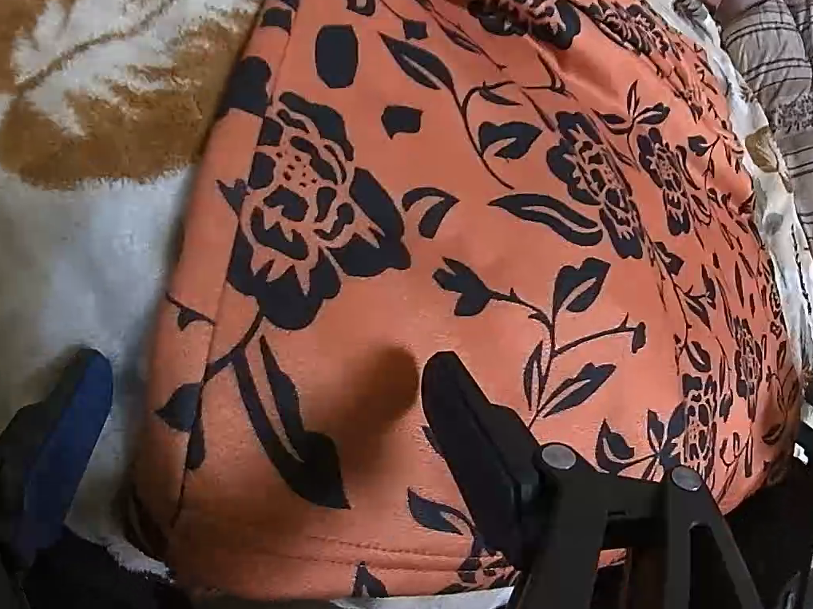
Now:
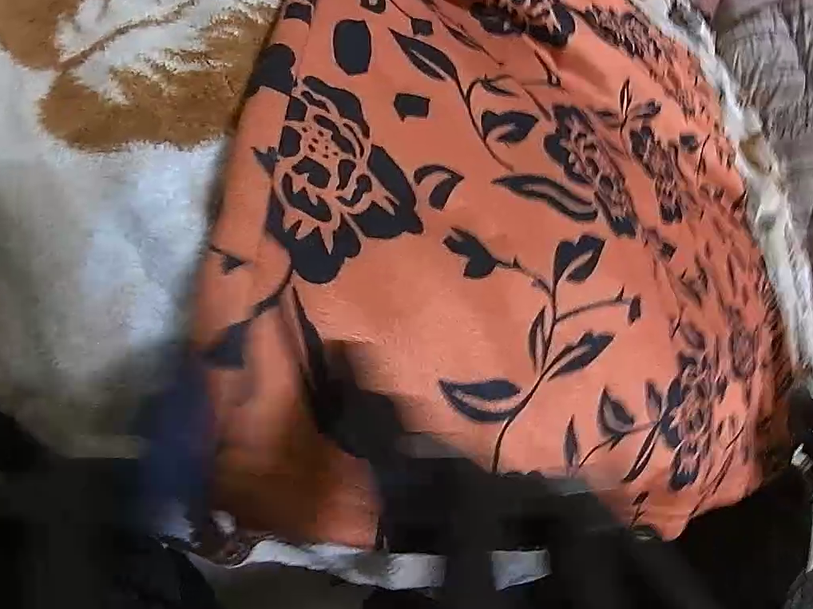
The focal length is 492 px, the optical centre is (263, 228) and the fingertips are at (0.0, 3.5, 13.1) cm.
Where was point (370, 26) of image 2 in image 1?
[357, 31]
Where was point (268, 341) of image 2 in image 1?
[231, 399]
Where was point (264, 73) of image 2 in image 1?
[235, 92]
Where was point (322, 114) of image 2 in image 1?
[300, 136]
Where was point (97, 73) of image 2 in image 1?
[53, 97]
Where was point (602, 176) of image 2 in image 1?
[608, 190]
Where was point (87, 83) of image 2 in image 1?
[42, 109]
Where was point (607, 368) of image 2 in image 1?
[607, 400]
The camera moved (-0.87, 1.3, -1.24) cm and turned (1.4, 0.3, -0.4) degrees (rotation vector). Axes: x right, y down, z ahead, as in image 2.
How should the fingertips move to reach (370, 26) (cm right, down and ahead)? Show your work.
In image 1: (357, 31)
Lens distortion: too large to triangulate
Depth by eye ≈ 18.4 cm
Right of the camera ≈ 4.3 cm
Down from the camera ≈ -8.2 cm
Offset = (right, down, depth) - fingertips = (4.3, -8.2, 18.4) - (0.0, 3.5, 13.1) = (4.3, -11.7, 5.3) cm
Between the fingers? no
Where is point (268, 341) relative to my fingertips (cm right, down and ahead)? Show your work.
In image 1: (231, 399)
Lens distortion: small
With the camera's turn undone = (231, 399) rotated by (-1.4, -0.3, 0.4) degrees = (227, 412)
Shift in y = 412 - 341 = 71 px
Pixels from centre = 412 - 228 = 184 px
Depth = (focal length * move down - pixels from centre * move ahead) / shift = (492 * 1.3 - 184 * (-1.24)) / 71 = (639.6 - (-228.16)) / 71 = 867.76 / 71 = 12.2 cm
Right of the camera = (x - centre x) * depth / focal length = (268 - 263) * 12.2 / 492 = 0.1 cm
Down from the camera = (y - centre y) * depth / focal length = (341 - 228) * 12.2 / 492 = 2.8 cm
Offset = (right, down, depth) - fingertips = (0.1, 2.8, 12.2) - (0.0, 3.5, 13.1) = (0.1, -0.7, -0.9) cm
Between the fingers? yes
